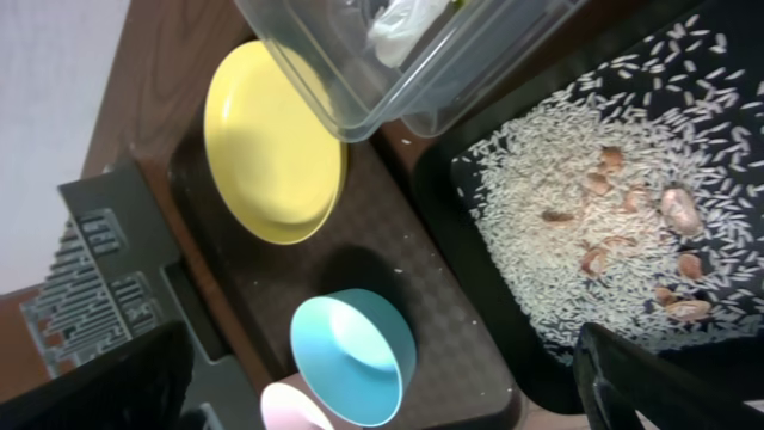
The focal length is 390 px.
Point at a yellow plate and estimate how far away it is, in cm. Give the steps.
Pixel: (273, 142)
Endpoints: (210, 84), (324, 221)
Size in the image = sqrt((324 - 210)^2 + (221 - 84)^2) = 178 px
Real size ≈ 17.8 cm
Distance from the camera = focal length * real size / size in the image = 390 * 17.8 / 178 = 39.0 cm
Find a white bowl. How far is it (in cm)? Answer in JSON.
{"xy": [293, 411], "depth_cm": 44.4}
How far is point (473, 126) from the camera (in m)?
0.25
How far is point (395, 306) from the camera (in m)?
0.34
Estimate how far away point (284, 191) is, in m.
0.38
